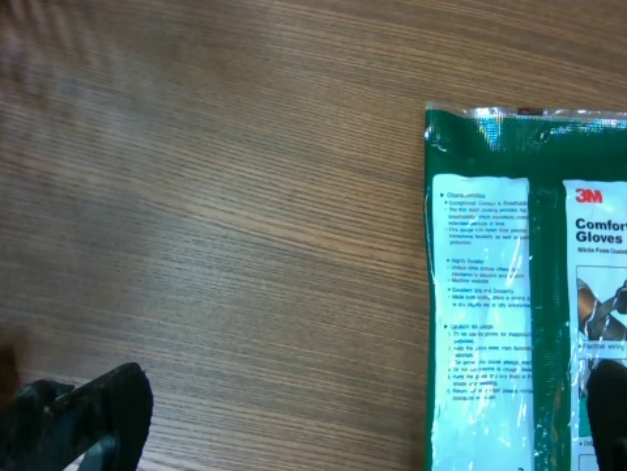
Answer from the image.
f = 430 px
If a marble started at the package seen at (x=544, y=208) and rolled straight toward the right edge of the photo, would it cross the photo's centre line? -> No
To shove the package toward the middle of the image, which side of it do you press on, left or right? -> Right
